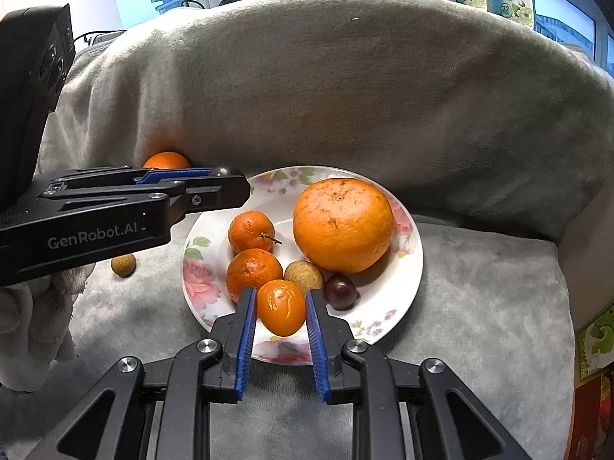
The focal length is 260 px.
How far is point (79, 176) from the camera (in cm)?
11.9
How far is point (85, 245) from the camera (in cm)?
6.3
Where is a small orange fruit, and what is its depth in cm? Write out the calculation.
Location: (281, 307)
Edge pixels: (281, 279), (281, 337)
Span in pixels = 337 - 279 = 58 px
True span ≈ 2.8 cm
Depth = focal length × true span / span in pixels = 260 × 2.8 / 58 = 12.6 cm
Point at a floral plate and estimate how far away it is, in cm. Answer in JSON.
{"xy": [191, 259], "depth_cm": 19.3}
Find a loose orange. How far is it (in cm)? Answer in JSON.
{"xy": [166, 161], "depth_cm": 25.6}
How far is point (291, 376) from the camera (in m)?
0.149
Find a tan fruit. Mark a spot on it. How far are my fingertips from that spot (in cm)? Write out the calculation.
Where the fingertips would meet: pixel (280, 302), depth ≈ 12.9 cm
Tan fruit: pixel (303, 275), depth ≈ 16.9 cm
Forward = object depth - fingertip depth = 16.9 - 12.9 = 4.0 cm
Right of the fingertips ≈ 1.5 cm
Down from the fingertips ≈ -0.6 cm
Straight-line distance = √(forward² + right² + down²) = √(4.0² + 1.5² + (-0.6)²) = 4.3 cm
